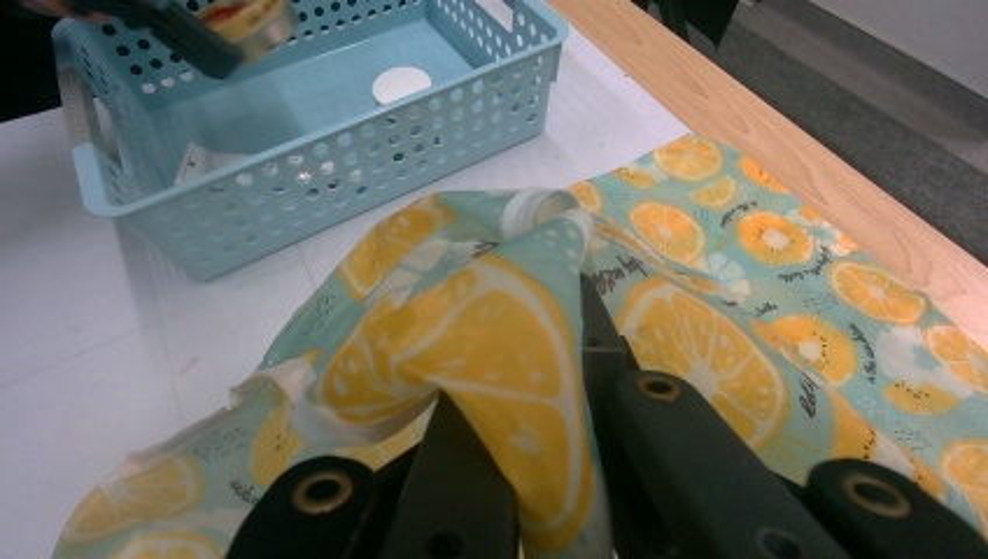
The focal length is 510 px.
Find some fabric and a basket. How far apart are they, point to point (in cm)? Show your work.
Fabric: at (756, 308), depth: about 29.9 cm
Basket: at (334, 152), depth: about 29.5 cm
Gap in the image plane: about 26.4 cm
Depth gap = 29.9 - 29.5 = 0.4 cm
Total distance = sqrt(gap in the image plane^2 + depth gap^2) = sqrt(26.4^2 + 0.4^2) = 26.4 cm
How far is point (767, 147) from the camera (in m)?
0.404
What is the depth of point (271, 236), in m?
0.320
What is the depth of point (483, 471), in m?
0.062
